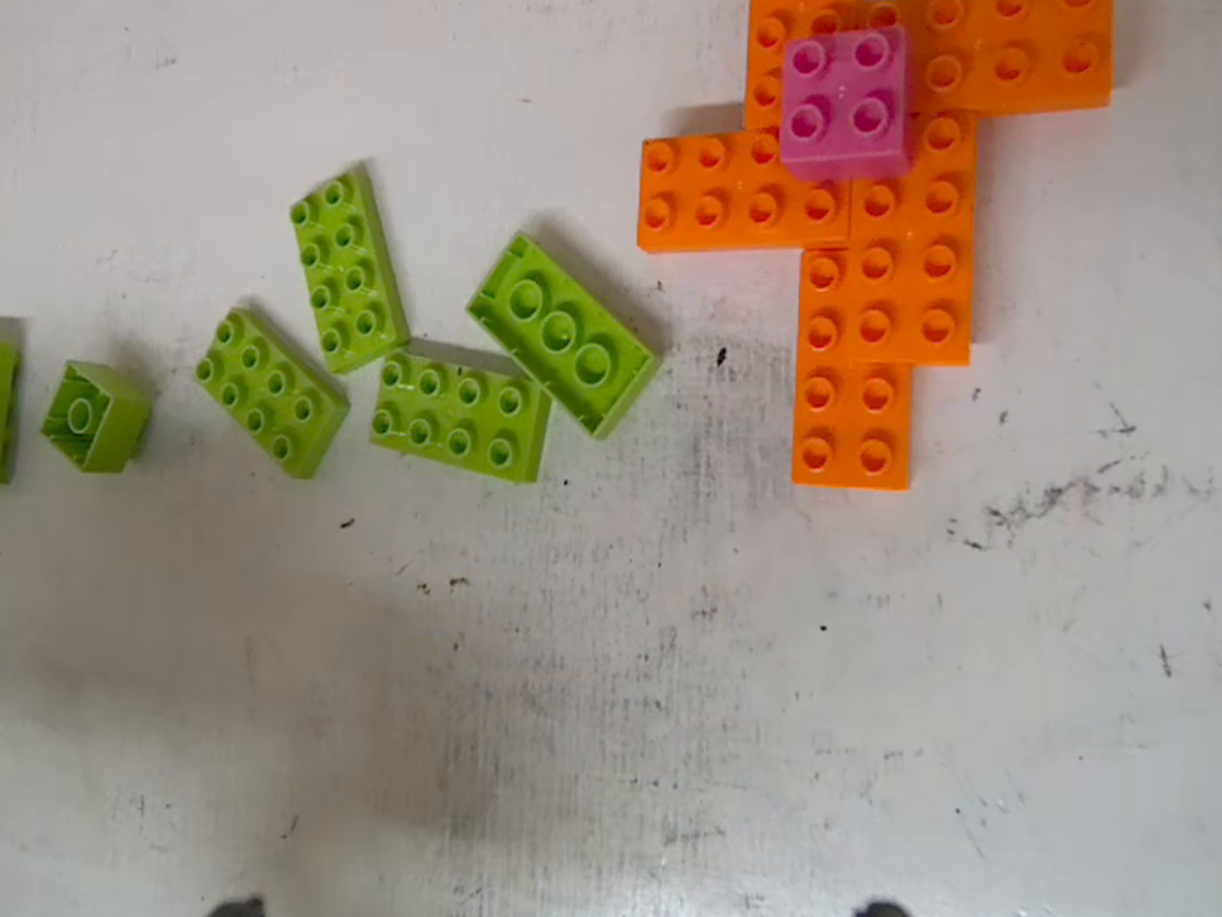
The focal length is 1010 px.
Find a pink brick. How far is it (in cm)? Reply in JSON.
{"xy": [841, 134], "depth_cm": 26.3}
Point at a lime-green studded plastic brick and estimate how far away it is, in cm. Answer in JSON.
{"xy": [290, 408], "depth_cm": 36.9}
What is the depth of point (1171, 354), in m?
0.261
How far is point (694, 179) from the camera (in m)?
0.299
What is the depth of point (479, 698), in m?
0.336
